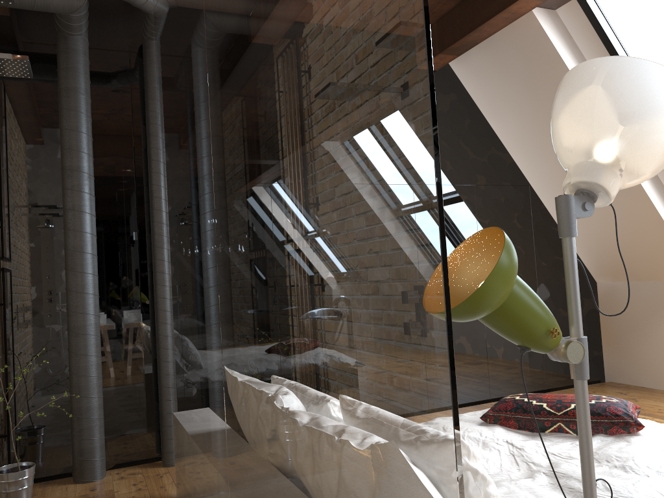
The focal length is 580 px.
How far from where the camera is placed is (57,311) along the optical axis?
392 cm

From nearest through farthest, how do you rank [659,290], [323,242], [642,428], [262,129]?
[323,242] → [262,129] → [642,428] → [659,290]

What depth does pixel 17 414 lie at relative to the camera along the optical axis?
3.79 meters

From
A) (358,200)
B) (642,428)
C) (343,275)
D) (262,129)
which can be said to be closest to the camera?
(358,200)

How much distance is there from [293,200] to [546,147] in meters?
4.45

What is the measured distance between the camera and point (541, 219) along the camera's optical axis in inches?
223

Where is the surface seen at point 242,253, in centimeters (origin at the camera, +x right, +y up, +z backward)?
(-27, -1, -173)

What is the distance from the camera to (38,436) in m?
3.83

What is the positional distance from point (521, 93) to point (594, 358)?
2785 millimetres

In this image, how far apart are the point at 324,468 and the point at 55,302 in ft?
10.9

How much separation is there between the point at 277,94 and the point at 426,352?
806 millimetres

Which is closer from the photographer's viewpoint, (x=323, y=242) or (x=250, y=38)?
(x=323, y=242)

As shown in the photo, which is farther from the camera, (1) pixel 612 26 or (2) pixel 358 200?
(1) pixel 612 26

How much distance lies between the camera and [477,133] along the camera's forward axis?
5445 mm

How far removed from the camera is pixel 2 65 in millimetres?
2115

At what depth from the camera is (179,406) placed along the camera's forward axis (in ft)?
10.1

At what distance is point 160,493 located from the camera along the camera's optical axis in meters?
3.41

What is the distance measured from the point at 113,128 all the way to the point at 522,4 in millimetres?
3059

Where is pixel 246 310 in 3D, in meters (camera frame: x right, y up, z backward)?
(-0.26, -0.18, -1.72)

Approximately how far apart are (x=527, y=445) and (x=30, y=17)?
4131 mm

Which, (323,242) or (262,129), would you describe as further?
(262,129)

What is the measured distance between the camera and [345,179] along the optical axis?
1.05 meters

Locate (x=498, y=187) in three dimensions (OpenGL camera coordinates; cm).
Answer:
(160, 59, -550)
